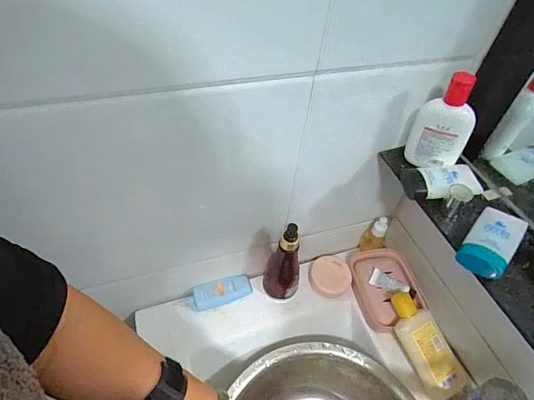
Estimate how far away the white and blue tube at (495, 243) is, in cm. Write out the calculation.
Endpoints: (510, 214), (474, 274)
Actual size ≈ 7.5 cm
Apparent size = √((510 - 474)² + (274 - 214)²) = 70 px
Focal length ≈ 360 px
Depth = focal length · actual size / apparent size = 360 · 7.5 / 70 = 38.6 cm
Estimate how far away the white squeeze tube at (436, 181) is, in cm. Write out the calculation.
Endpoints: (402, 184), (478, 179)
Actual size ≈ 9.3 cm
Apparent size = √((478 - 402)² + (184 - 179)²) = 76 px
Depth = focal length · actual size / apparent size = 360 · 9.3 / 76 = 44.1 cm
